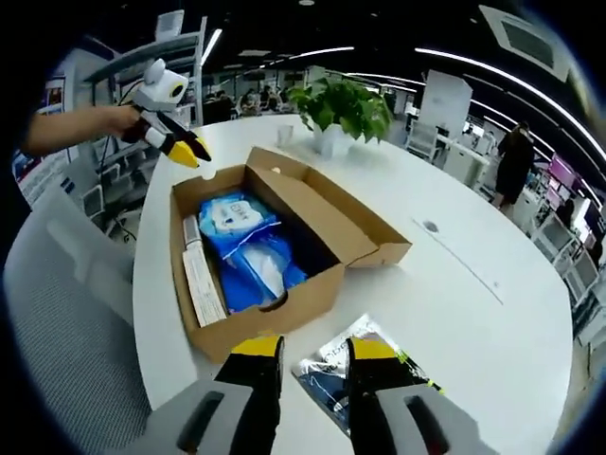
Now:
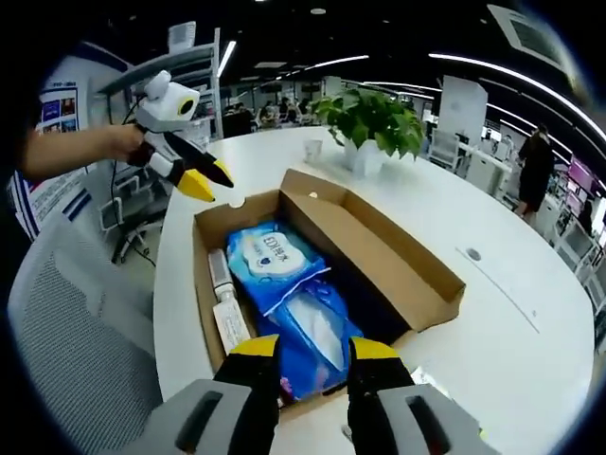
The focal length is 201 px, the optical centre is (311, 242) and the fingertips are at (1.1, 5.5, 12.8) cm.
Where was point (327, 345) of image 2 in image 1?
[272, 281]
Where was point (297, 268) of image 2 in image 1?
[254, 224]
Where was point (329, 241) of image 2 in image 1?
[286, 206]
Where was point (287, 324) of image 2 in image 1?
[240, 264]
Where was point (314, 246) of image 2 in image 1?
[273, 210]
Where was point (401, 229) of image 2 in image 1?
[352, 197]
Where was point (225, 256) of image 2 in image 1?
[197, 220]
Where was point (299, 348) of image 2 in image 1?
[249, 285]
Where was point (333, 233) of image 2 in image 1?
[290, 199]
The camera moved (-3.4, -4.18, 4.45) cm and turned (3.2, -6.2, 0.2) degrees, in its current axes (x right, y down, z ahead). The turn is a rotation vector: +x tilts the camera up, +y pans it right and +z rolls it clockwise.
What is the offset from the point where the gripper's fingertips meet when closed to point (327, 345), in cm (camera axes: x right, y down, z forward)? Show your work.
In image 1: (272, 281)
Lens distortion: too large to triangulate
Depth ≈ 17.1 cm
Right of the camera ≈ 1.5 cm
Down from the camera ≈ 9.6 cm
Offset = (right, down, depth) − fingertips = (1.5, 9.6, 17.1) − (1.1, 5.5, 12.8) = (0.4, 4.1, 4.3) cm
Between the fingers? no
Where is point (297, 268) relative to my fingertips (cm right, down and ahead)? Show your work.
In image 1: (254, 224)
Lens distortion: small
Without the rotation = (254, 224) rotated by (-3.2, 6.2, -0.2) degrees = (277, 236)
Shift in y = 236 − 268 = -32 px
Pixels from centre = 236 − 242 = -6 px
Depth = (focal length × move down − pixels from centre × move ahead) ÷ shift = (201 × (-4.18) − (-6) × 4.45) ÷ (-32) = (-840.18 − (-26.7)) ÷ (-32) = -813.48 ÷ (-32) = 25.4 cm
Right of the camera = (x − centre x) × depth ÷ focal length = (297 − 311) × 25.4 ÷ 201 = -1.8 cm
Down from the camera = (y − centre y) × depth ÷ focal length = (268 − 242) × 25.4 ÷ 201 = 3.3 cm
Offset = (right, down, depth) − fingertips = (-1.8, 3.3, 25.4) − (1.1, 5.5, 12.8) = (-2.9, -2.2, 12.6) cm
Between the fingers? no
